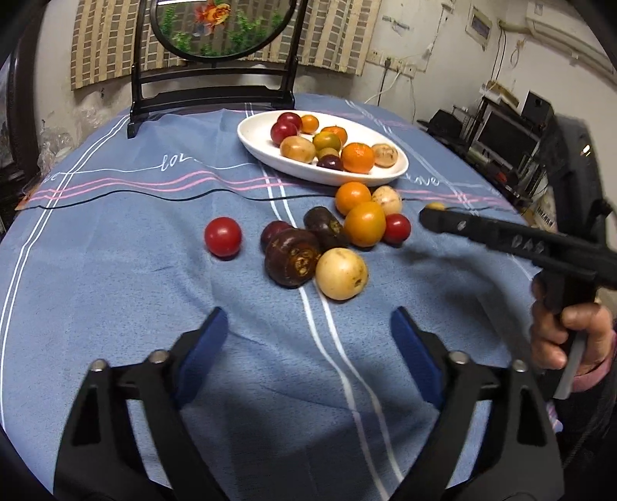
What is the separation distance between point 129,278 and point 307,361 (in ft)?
0.469

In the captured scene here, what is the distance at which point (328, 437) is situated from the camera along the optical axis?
9.8cm

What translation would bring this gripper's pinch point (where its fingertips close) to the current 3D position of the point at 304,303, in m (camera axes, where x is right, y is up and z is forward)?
(-0.003, -0.007, 0.034)

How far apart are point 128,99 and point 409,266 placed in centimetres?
130.2

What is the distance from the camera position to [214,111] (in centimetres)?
42.7

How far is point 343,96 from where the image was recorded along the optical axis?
1.077 meters

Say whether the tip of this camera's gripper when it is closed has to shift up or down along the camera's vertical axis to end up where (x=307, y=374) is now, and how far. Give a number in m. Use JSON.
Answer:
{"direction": "down", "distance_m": 0.041}

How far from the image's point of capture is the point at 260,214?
21.6 cm

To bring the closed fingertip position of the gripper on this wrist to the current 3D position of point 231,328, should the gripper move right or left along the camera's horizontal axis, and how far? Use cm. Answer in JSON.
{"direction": "left", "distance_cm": 4.8}

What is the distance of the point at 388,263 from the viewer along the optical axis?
0.687 ft

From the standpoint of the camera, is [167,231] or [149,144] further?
[149,144]

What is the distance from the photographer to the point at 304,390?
0.117 m

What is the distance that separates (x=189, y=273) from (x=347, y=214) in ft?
0.506

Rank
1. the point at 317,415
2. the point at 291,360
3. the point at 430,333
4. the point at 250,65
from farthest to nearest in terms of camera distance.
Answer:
the point at 250,65, the point at 291,360, the point at 317,415, the point at 430,333

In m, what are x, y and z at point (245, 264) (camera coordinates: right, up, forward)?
(-0.048, -0.015, 0.178)

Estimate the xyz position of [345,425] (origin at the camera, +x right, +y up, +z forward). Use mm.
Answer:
(21, -103, 105)

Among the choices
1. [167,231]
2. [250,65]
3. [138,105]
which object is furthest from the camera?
[250,65]

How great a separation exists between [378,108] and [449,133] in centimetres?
72.8

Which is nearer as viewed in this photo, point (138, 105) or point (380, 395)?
point (380, 395)

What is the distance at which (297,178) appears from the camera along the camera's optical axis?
0.890 ft

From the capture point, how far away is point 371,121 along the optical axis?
515mm

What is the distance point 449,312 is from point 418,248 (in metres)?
0.079

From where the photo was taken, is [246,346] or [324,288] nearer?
[246,346]

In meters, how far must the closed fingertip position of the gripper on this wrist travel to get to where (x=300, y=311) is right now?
0.032

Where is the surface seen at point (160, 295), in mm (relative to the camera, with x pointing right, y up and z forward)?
(-104, -36, 141)

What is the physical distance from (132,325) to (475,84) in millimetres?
1985

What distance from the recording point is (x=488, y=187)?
418mm
